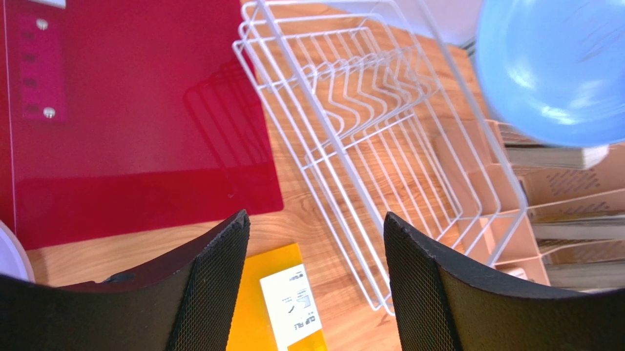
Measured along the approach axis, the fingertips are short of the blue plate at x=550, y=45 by 20 centimetres.
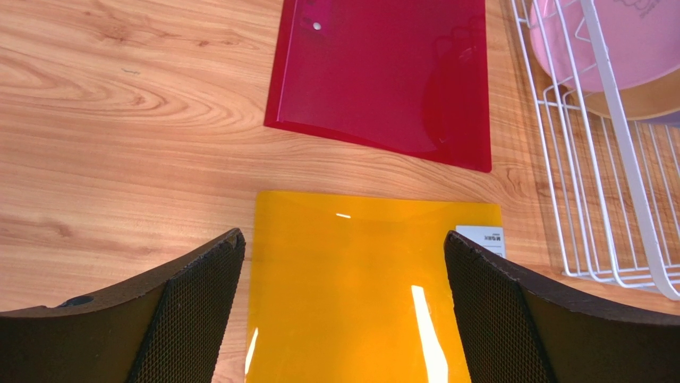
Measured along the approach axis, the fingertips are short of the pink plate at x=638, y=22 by 27 centimetres.
